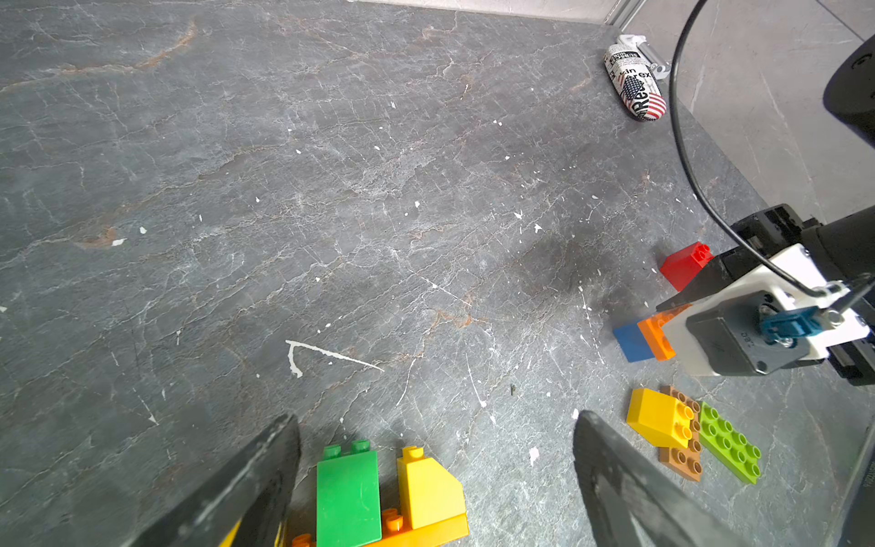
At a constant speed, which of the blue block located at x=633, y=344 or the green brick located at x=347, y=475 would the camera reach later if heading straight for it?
the blue block

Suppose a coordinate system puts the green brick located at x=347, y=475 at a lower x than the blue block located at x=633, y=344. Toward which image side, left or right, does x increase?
right

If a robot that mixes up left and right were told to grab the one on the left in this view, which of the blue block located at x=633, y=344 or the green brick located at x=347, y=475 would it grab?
the blue block

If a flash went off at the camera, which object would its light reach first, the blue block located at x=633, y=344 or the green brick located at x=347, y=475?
the green brick

